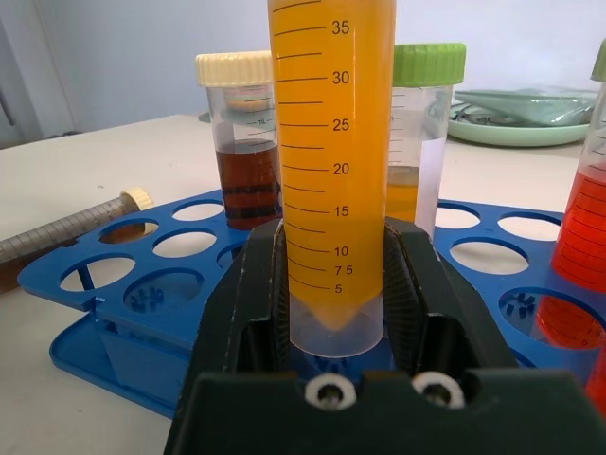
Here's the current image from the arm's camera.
The distance between the camera and the spot at (339,174) comes out to 84 millimeters.
Comparing the tall yellow tube near (330,142) and the spot at (167,388), the smaller distance from the camera belongs to the tall yellow tube near (330,142).
In camera coordinates, the spot at (517,106) has a depth of 417 millimeters.
Between the spot at (407,80) and the spot at (108,239), the greater distance from the camera belongs to the spot at (108,239).
Of the spot at (175,321) and the spot at (565,377), the camera is closer to the spot at (565,377).
